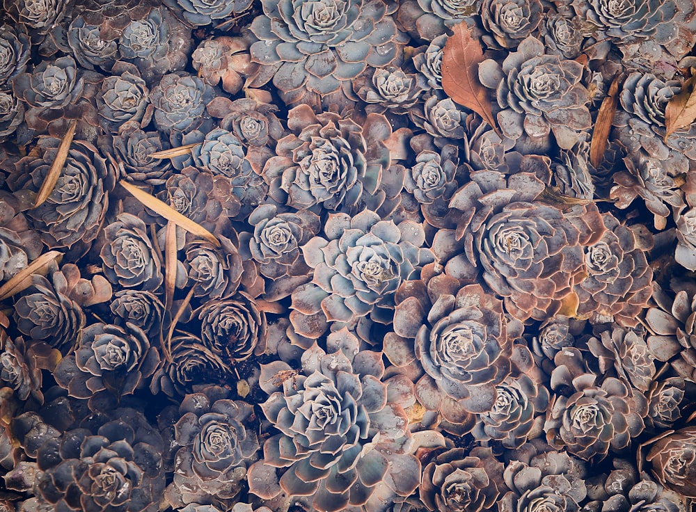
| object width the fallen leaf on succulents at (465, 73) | 3.4 centimeters |
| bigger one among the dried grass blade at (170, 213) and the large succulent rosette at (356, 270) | The large succulent rosette |
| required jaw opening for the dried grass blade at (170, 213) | 0.9 centimeters |
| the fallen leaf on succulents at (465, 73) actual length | 8.8 centimeters |
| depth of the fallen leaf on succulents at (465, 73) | 49.2 centimeters |
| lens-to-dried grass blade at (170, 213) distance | 47.8 centimeters |
